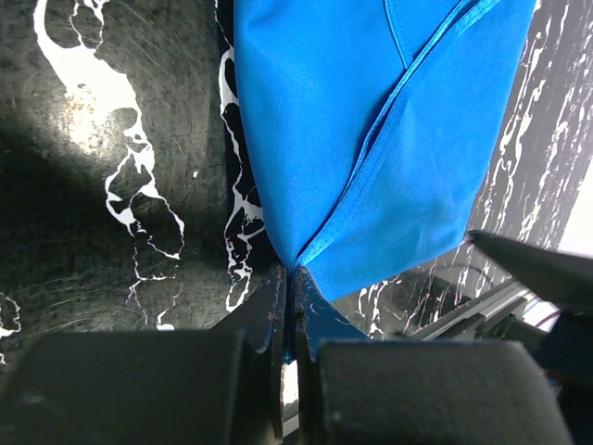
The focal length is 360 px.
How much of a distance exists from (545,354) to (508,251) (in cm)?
19.6

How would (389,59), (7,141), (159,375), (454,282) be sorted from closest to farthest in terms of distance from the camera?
1. (159,375)
2. (7,141)
3. (389,59)
4. (454,282)

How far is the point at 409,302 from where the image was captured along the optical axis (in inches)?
11.91

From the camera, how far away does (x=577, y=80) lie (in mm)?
433

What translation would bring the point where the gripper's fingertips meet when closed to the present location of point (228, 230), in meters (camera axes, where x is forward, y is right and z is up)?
(0.006, -0.028, 0.017)

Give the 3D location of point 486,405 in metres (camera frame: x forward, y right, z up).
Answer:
(0.030, 0.016, -0.015)

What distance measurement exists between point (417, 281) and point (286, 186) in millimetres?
199

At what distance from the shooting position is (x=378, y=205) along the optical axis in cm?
18.9

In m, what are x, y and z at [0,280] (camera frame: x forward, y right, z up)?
(0.105, -0.088, -0.016)

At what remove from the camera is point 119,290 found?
0.429ft

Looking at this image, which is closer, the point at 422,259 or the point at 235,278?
the point at 235,278

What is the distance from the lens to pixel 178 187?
0.134 metres

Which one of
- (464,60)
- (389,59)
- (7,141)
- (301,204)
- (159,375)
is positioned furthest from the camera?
(464,60)

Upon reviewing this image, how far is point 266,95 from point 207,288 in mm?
84

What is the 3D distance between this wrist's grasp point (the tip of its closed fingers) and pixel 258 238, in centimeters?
2.8

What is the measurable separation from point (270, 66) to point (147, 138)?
0.168 feet

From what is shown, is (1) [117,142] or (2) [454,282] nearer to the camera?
(1) [117,142]

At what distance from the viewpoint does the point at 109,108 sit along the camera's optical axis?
11.1 centimetres

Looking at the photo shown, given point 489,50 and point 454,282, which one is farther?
point 454,282

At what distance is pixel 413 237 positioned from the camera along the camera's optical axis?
0.225 m

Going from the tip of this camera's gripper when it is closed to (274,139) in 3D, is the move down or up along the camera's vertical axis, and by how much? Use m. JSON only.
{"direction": "up", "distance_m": 0.052}

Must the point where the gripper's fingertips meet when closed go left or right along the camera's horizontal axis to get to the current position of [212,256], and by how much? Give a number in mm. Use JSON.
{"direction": "left", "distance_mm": 34}

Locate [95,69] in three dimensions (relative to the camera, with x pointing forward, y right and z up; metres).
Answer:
(0.105, -0.059, 0.046)

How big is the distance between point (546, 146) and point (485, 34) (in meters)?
0.280

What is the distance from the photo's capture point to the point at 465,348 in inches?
1.33

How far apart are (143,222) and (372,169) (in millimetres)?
109

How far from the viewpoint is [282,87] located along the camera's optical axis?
136 millimetres
